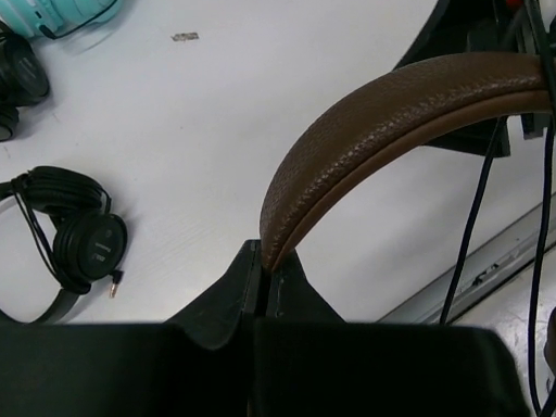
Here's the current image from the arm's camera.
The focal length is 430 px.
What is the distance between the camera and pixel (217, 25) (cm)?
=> I'd estimate 50.2 cm.
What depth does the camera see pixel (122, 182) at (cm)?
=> Around 46.1 cm.
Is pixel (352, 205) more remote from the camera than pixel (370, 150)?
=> Yes
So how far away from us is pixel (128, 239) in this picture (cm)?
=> 44.6 cm.
